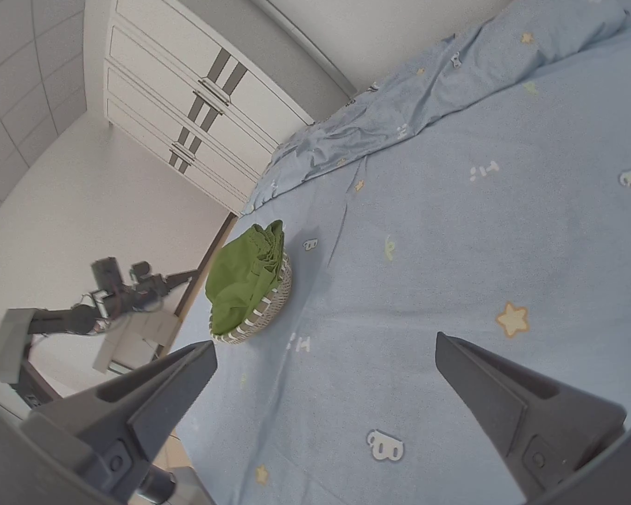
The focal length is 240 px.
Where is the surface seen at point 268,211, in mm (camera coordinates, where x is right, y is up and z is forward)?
(-198, 169, 998)

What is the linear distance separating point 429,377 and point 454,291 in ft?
0.361

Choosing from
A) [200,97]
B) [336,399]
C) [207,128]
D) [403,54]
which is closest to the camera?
[336,399]

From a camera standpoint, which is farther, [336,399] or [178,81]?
[178,81]

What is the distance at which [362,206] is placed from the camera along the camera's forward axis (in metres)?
0.523

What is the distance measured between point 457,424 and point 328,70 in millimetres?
1793

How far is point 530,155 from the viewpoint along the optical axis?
263 mm

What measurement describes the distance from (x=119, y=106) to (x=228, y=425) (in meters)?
2.417

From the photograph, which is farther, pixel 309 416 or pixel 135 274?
pixel 135 274

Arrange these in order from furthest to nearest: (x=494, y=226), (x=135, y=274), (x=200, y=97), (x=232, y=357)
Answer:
(x=200, y=97), (x=232, y=357), (x=135, y=274), (x=494, y=226)

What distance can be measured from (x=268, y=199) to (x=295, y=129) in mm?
549

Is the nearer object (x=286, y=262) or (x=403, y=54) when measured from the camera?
(x=286, y=262)

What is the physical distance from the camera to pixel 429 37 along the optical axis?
96.0cm

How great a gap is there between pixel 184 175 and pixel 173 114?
0.794 metres

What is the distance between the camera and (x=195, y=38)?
89.6cm

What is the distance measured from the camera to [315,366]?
38.3cm

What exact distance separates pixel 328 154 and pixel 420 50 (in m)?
1.052

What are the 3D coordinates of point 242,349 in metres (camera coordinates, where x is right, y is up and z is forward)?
(-0.181, -0.241, 0.570)

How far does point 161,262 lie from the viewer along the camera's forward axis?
299.1 cm

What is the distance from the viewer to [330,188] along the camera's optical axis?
27.23 inches

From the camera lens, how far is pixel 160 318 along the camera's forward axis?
110.68 inches

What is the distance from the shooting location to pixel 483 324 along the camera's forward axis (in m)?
0.233

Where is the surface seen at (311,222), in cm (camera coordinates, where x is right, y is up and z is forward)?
(-1.2, 8.4, 66.6)
